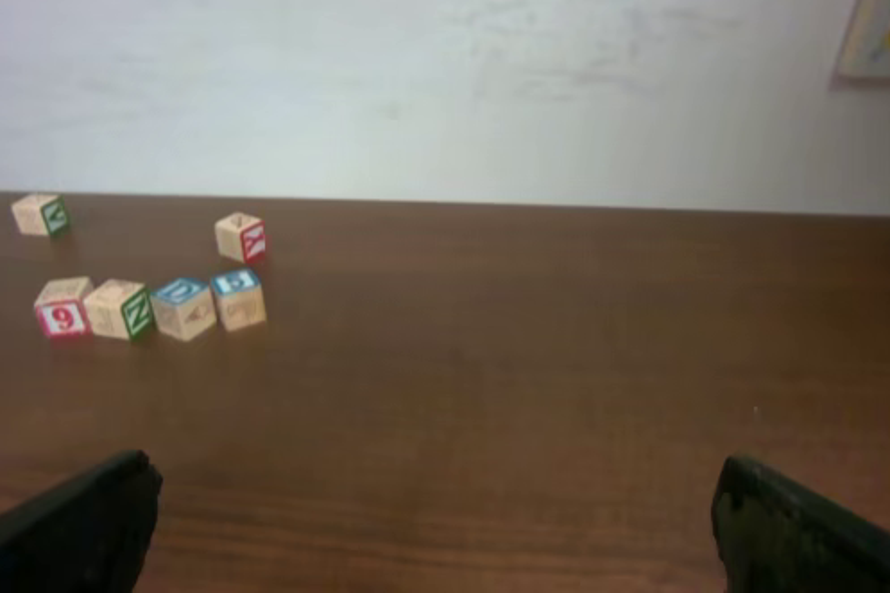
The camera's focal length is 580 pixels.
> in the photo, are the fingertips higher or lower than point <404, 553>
higher
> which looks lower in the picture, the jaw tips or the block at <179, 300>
the jaw tips
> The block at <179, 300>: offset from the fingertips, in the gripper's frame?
left by 0.176 meters, then down by 0.115 meters, then forward by 0.282 meters
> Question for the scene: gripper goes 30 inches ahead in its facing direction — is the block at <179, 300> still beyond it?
no
